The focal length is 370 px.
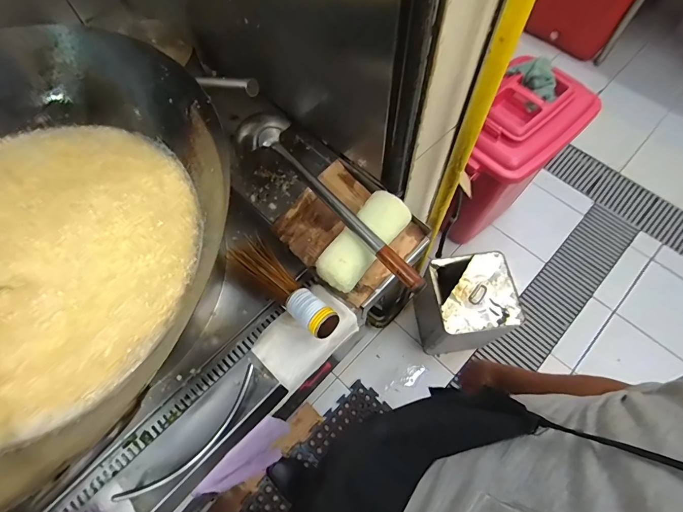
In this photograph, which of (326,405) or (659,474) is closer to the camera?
(659,474)

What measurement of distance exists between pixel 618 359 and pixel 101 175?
5.451 feet

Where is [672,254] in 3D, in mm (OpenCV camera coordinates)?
(1336, -7, 1506)

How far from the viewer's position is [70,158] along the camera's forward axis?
0.623 meters

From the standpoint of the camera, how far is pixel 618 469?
0.199 meters

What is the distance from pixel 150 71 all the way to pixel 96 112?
0.141m

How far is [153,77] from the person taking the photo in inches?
23.42

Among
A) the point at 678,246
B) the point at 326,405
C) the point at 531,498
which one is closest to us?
the point at 531,498

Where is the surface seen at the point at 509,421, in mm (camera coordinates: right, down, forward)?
(118, 117, 263)

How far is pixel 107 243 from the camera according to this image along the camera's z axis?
1.825ft

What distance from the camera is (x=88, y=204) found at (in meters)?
0.584

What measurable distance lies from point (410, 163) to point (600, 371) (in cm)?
122.4

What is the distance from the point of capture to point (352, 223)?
2.022 ft

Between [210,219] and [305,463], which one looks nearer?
[210,219]

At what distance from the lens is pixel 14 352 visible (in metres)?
0.504

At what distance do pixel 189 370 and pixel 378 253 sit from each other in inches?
15.56

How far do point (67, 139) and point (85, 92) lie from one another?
3.42 inches

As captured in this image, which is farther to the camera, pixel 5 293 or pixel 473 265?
pixel 473 265

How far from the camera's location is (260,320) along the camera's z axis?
0.693 m

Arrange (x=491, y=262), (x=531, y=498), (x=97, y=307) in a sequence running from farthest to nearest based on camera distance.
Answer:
(x=491, y=262) → (x=97, y=307) → (x=531, y=498)

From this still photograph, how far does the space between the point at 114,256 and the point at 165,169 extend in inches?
6.33

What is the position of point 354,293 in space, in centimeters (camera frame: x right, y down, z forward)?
(2.3, 6.5, 63.7)

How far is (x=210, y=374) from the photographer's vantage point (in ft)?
2.148
